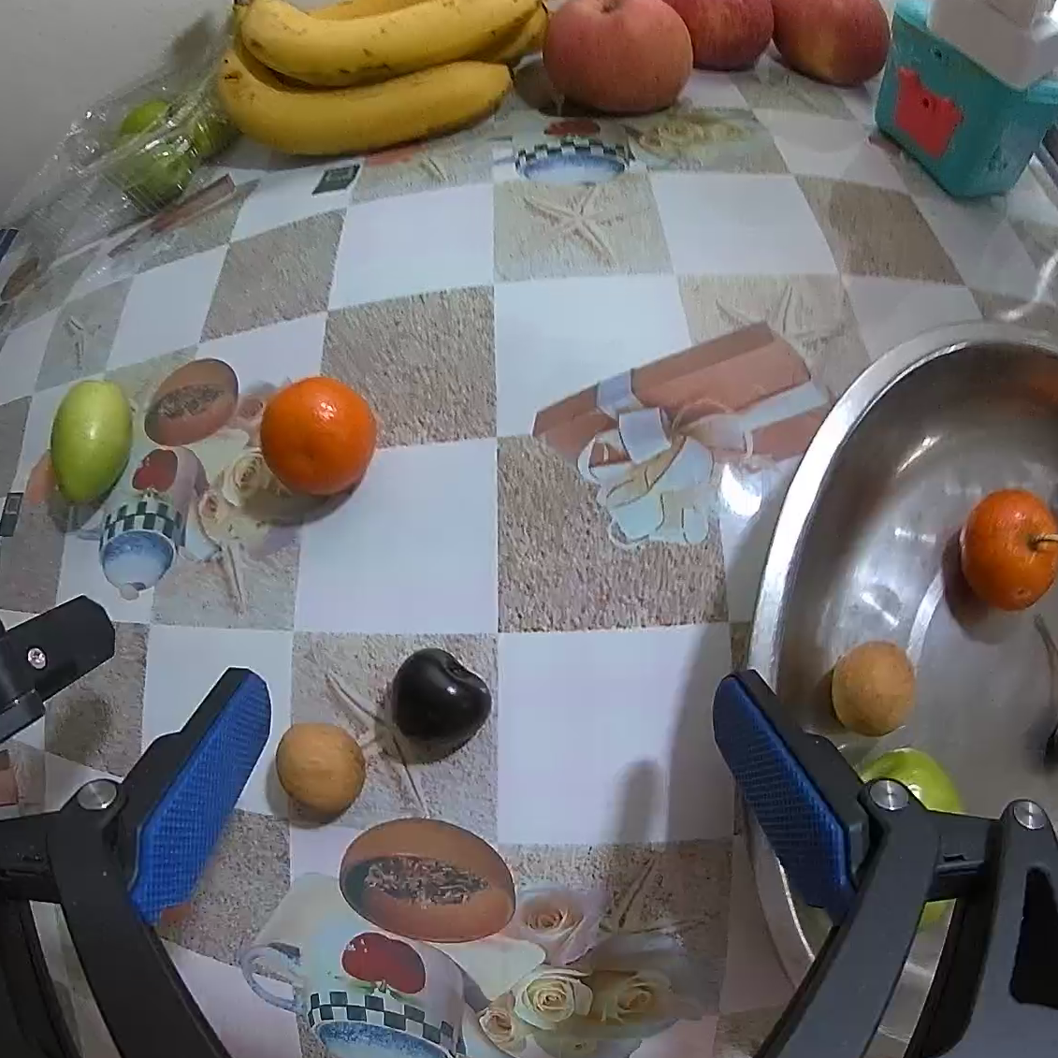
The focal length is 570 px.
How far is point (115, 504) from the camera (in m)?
0.210
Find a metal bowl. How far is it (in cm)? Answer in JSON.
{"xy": [960, 415], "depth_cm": 14.1}
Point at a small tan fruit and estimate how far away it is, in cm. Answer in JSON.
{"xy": [321, 765], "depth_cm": 13.8}
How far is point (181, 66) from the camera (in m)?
0.282
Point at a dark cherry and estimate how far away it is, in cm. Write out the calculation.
Pixel: (441, 702)
Opposite edges: (397, 670), (474, 733)
Span in the image = sqrt((474 - 397)^2 + (733 - 670)^2) = 99 px
Actual span: about 2.6 cm
Distance = focal length * actual span / span in the image = 570 * 2.6 / 99 = 15.0 cm
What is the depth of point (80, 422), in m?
0.188
